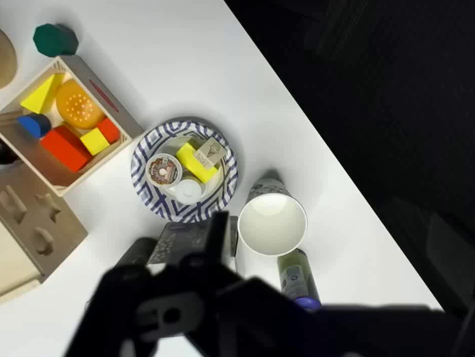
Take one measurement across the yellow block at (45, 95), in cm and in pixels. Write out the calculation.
True span: about 5.7 cm
Opposite edges: (29, 110), (61, 82)
Span in the image = sqrt((61 - 29)^2 + (110 - 82)^2) = 43 px
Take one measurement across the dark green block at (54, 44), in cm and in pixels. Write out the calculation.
True span: about 3.9 cm
Opposite edges: (52, 56), (58, 25)
Span in the image = sqrt((58 - 52)^2 + (56 - 25)^2) = 32 px
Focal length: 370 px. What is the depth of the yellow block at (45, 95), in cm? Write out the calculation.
Depth = focal length * true span / span in the image = 370 * 5.7 / 43 = 49.0 cm
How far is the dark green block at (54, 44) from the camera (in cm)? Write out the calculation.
Depth = focal length * true span / span in the image = 370 * 3.9 / 32 = 45.1 cm
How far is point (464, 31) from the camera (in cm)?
114.5
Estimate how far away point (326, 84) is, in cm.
120.4
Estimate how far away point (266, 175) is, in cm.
57.8
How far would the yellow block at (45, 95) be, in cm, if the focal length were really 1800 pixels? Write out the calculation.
Depth = focal length * true span / span in the image = 1800 * 5.7 / 43 = 238.6 cm
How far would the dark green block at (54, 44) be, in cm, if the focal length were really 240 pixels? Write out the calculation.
Depth = focal length * true span / span in the image = 240 * 3.9 / 32 = 29.2 cm
